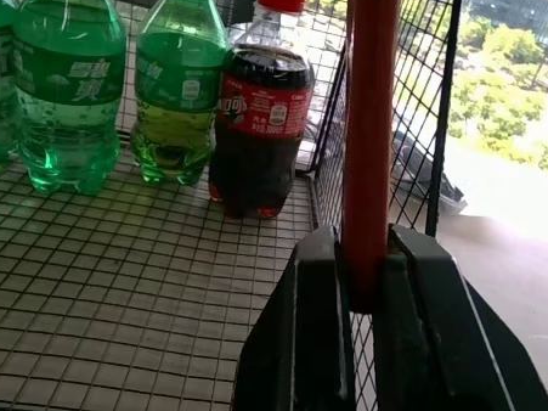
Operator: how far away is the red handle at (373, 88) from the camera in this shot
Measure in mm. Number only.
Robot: 77
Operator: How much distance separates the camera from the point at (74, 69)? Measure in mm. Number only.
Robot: 289
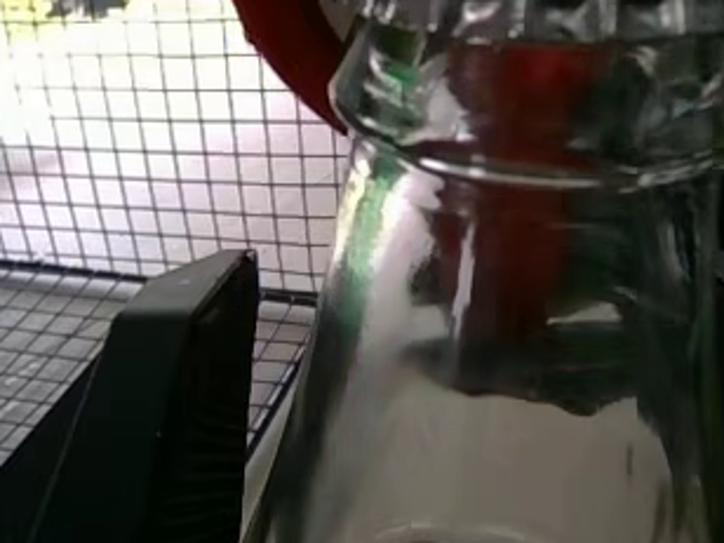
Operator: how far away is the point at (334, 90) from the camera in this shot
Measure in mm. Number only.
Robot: 77
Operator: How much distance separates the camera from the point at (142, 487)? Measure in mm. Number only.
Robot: 65
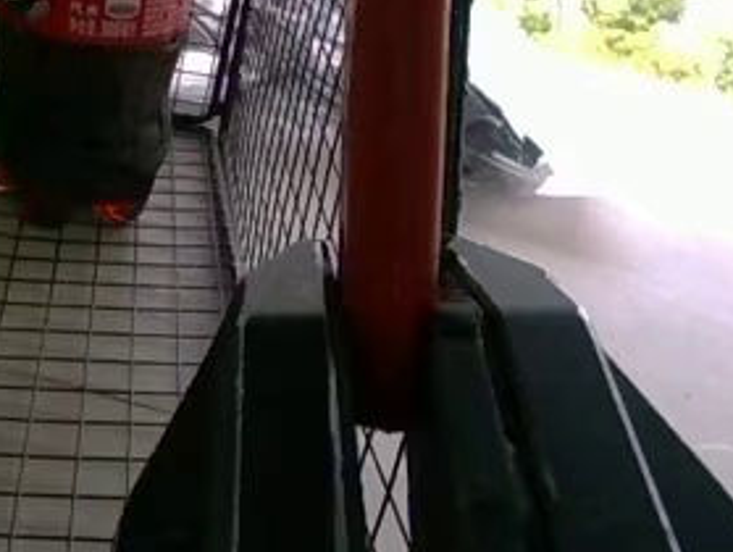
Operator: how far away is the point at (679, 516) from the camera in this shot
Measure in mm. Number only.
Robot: 68
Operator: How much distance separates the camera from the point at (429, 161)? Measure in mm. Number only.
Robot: 81
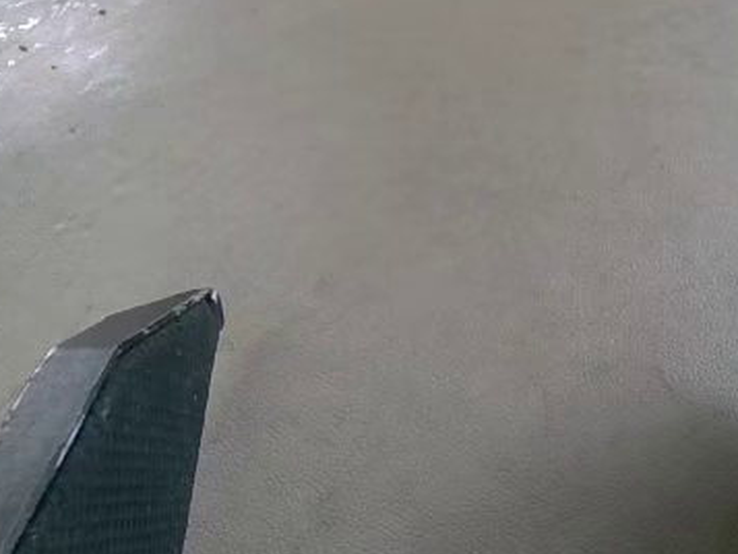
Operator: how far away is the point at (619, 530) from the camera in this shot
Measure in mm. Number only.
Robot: 95
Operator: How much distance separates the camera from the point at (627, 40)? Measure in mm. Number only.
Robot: 170
